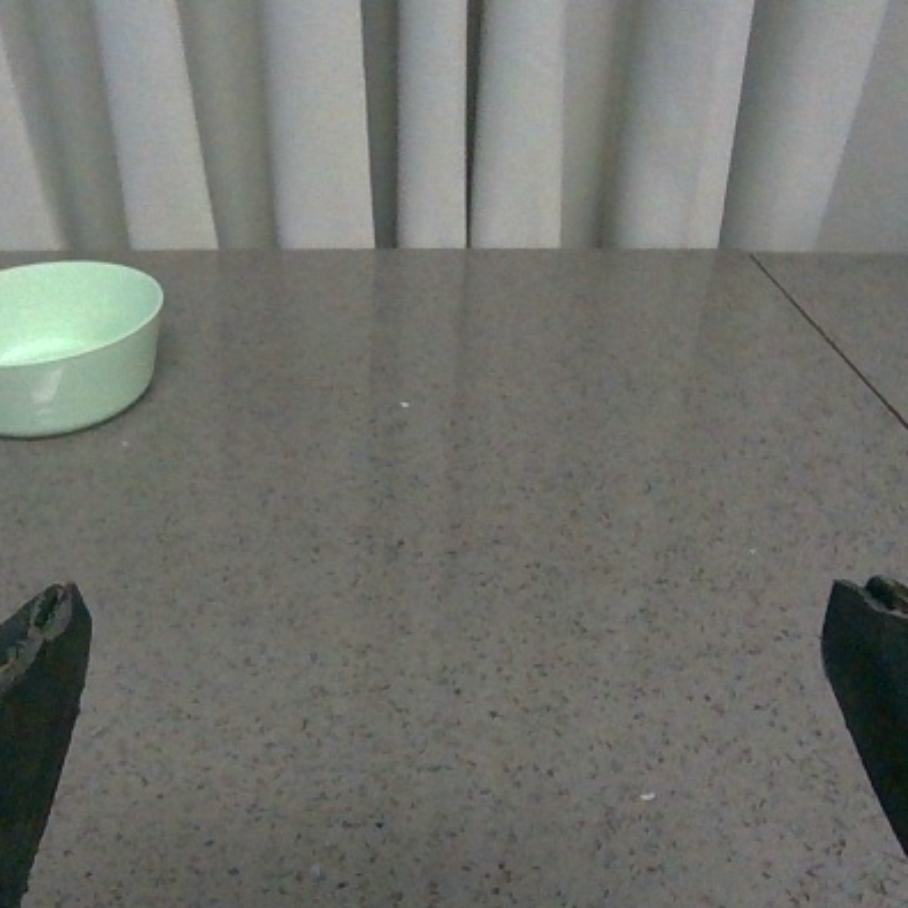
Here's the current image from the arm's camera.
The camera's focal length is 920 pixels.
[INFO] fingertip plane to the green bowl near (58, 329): 14.5 inches
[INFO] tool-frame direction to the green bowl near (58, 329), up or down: Down
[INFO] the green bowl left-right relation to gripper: Left
